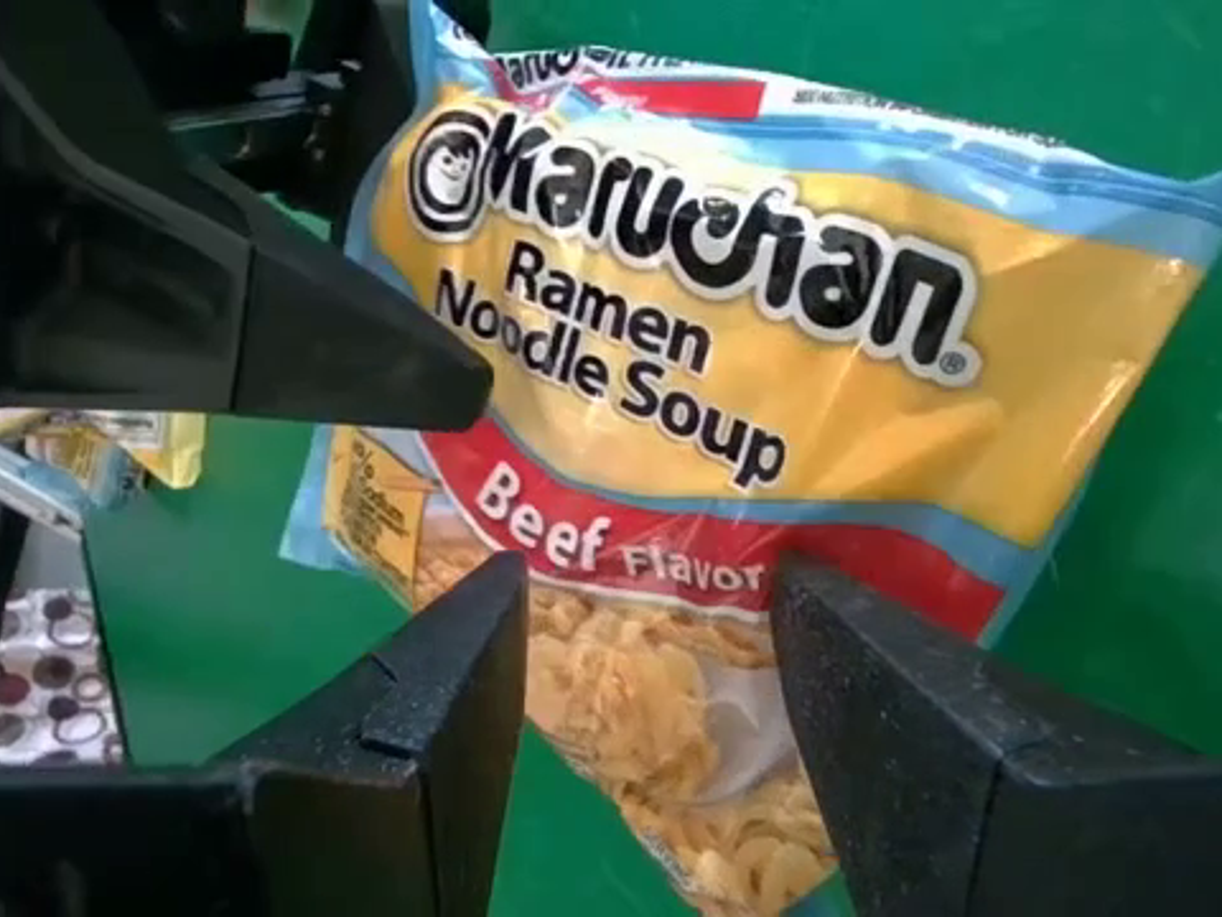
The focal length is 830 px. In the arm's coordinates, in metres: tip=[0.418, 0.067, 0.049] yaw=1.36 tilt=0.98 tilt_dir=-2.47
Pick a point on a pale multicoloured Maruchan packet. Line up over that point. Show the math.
Pale multicoloured Maruchan packet: pixel (813, 296)
Where the gripper would land: (709, 598)
Gap right in the picture ≈ 0.021 m
Gap up in the picture ≈ 0.037 m
Picture right, in the arm's axes = (cos(yaw), sin(yaw)) = (cos(1.36), sin(1.36)) = (0.209, 0.978)
Picture up, in the arm's axes = (-sin(yaw), cos(yaw)) = (-0.978, 0.209)
Move = gap right × picture right + gap up × picture up = 0.021 × (0.209, 0.978) + 0.037 × (-0.978, 0.209) = (-0.032, 0.028) m
Target = tip + move = (0.418, 0.067) + (-0.032, 0.028) = (0.386, 0.095) m
Distance to move = √((-0.032)² + 0.028²) = 0.043 m
Lined up already (within 0.02 m)? 0.043 ≥ 0.02, so no
